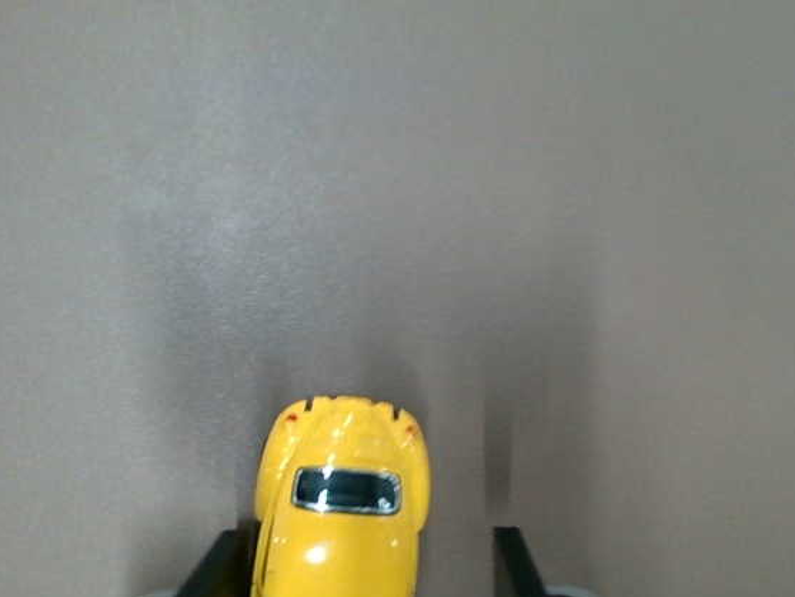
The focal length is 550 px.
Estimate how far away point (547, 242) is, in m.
0.172
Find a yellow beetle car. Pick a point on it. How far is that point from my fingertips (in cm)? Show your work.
Where the fingertips would meet: pixel (372, 546), depth ≈ 16.4 cm
Yellow beetle car: pixel (343, 484), depth ≈ 12.5 cm
Forward = object depth - fingertip depth = 12.5 - 16.4 = -3.9 cm
Right of the fingertips ≈ -0.4 cm
Down from the fingertips ≈ -2.8 cm
Total distance = √(forward² + right² + down²) = √((-3.9)² + (-0.4)² + (-2.8)²) = 4.8 cm
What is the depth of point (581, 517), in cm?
17.2
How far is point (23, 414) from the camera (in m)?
0.153
